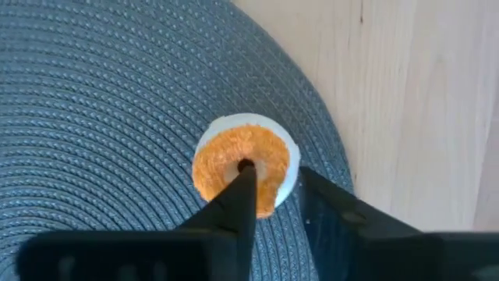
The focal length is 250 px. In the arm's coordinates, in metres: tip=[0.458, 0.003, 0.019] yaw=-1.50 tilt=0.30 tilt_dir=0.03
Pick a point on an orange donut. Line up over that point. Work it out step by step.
Orange donut: at (248, 141)
Spot straight below the gripper: (274, 183)
Gap right in the picture ≈ -0.012 m
Gap up in the picture ≈ 0.018 m
Picture right, in the arm's axes = (cos(yaw), sin(yaw)) = (cos(-1.50), sin(-1.50)) = (0.071, -0.997)
Picture up, in the arm's axes = (-sin(yaw), cos(yaw)) = (0.997, 0.071)
Move = gap right * picture right + gap up * picture up = -0.012 * (0.071, -0.997) + 0.018 * (0.997, 0.071) = (0.017, 0.013) m
Goal = tip + move = (0.458, 0.003) + (0.017, 0.013) = (0.475, 0.016) m
Distance to move = sqrt(0.017^2 + 0.013^2) = 0.021 m
Lined up before the move (within 0.02 m)? 0.021 >= 0.02, so no
